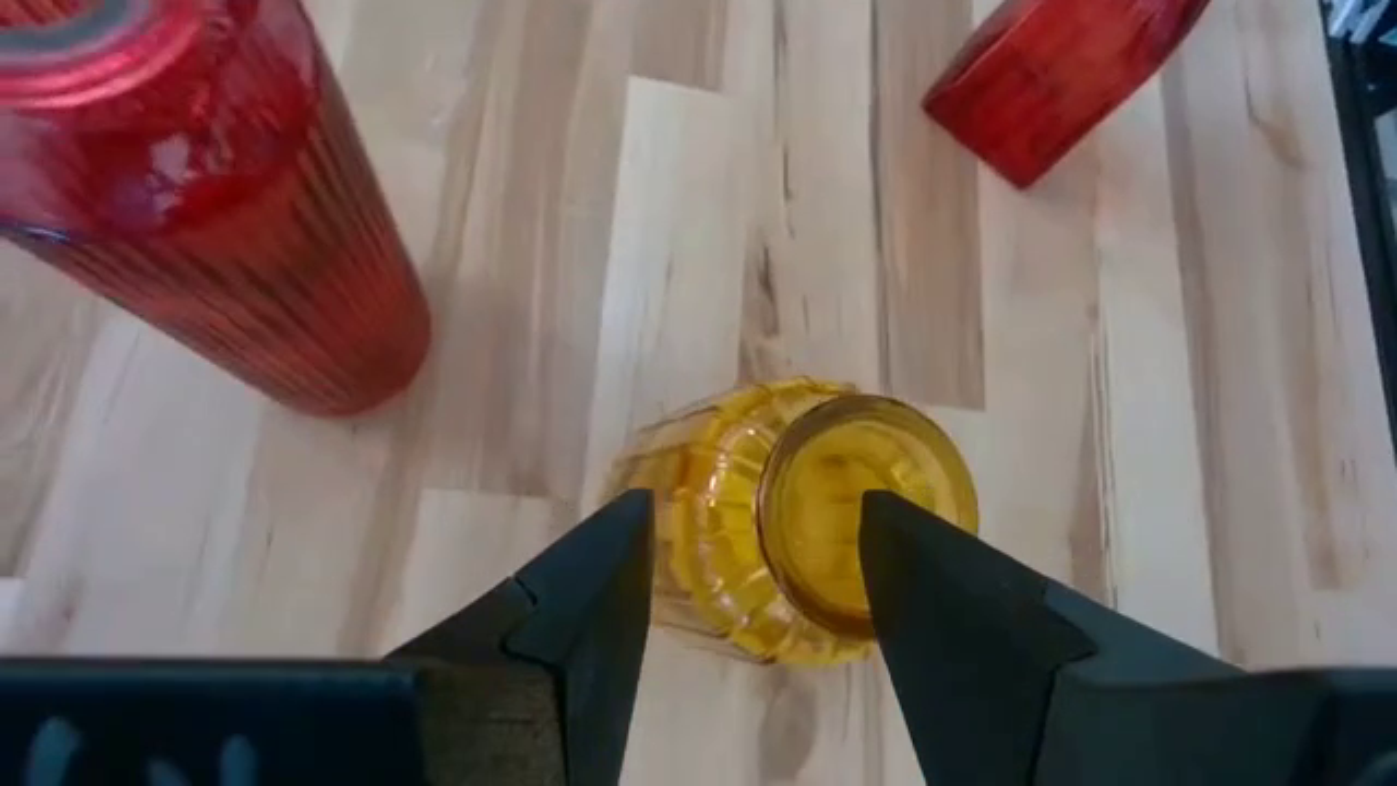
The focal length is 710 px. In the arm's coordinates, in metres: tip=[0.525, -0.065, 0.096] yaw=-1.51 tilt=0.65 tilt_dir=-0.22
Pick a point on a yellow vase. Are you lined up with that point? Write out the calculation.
Yellow vase: pixel (758, 466)
Where the gripper would land if lowered straight down: (768, 521)
Error right in the image: about -0.001 m
Error up in the image: about 0.009 m
Image right, in the arm's axes = (cos(yaw), sin(yaw)) = (cos(-1.51), sin(-1.51)) = (0.061, -0.998)
Image up, in the arm's axes = (-sin(yaw), cos(yaw)) = (0.998, 0.061)
Move = error right * image right + error up * image up = -0.001 * (0.061, -0.998) + 0.009 * (0.998, 0.061) = (0.009, 0.002) m
New position = tip + move = (0.525, -0.065) + (0.009, 0.002) = (0.534, -0.063) m
Distance to move = sqrt(0.009^2 + 0.002^2) = 0.009 m
Lined up (within 0.02 m)? 0.009 < 0.02, so yes
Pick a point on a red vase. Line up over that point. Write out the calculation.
Red vase: pixel (190, 195)
Where the gripper would land if lowered straight down: (768, 521)
Error right in the image: about -0.079 m
Error up in the image: about 0.037 m
Image right, in the arm's axes = (cos(yaw), sin(yaw)) = (cos(-1.51), sin(-1.51)) = (0.061, -0.998)
Image up, in the arm's axes = (-sin(yaw), cos(yaw)) = (0.998, 0.061)
Move = error right * image right + error up * image up = -0.079 * (0.061, -0.998) + 0.037 * (0.998, 0.061) = (0.032, 0.081) m
New position = tip + move = (0.525, -0.065) + (0.032, 0.081) = (0.557, 0.016) m
Distance to move = sqrt(0.032^2 + 0.081^2) = 0.087 m
Lined up before the move (within 0.02 m)? 0.087 >= 0.02, so no
